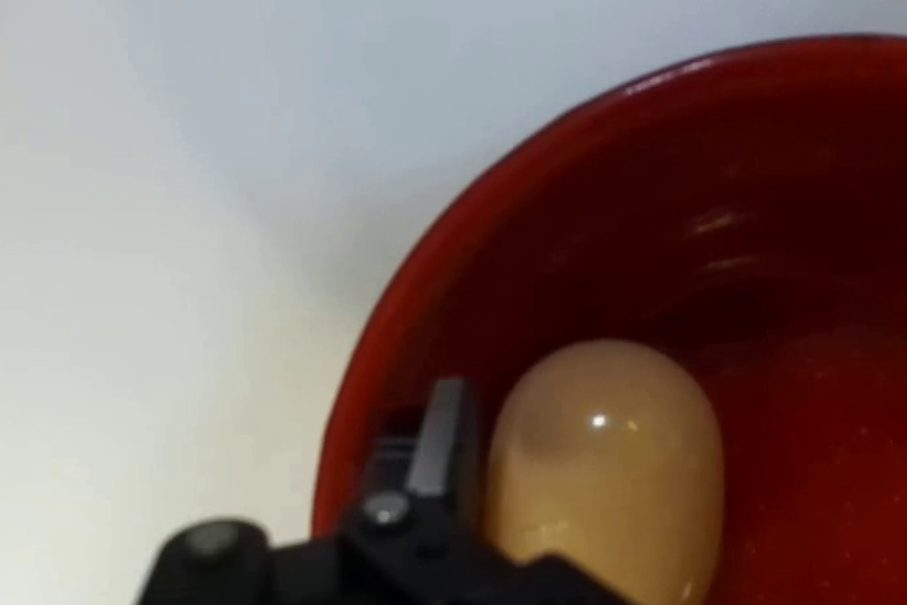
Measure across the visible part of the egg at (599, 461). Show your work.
Real span: about 5.0 cm
Edges: (499, 417), (723, 516)
Span in pixels = sqrt((723 - 499)^2 + (516 - 417)^2) = 245 px
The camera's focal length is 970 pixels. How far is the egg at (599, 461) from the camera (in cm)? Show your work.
Distance = focal length * real span / span in pixels = 970 * 5.0 / 245 = 19.8 cm
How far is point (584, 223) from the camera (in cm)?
17.8
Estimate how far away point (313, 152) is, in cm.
21.3
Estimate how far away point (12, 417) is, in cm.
22.5
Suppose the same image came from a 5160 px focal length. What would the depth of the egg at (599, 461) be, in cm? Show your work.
Distance = focal length * real span / span in pixels = 5160 * 5.0 / 245 = 105.3 cm
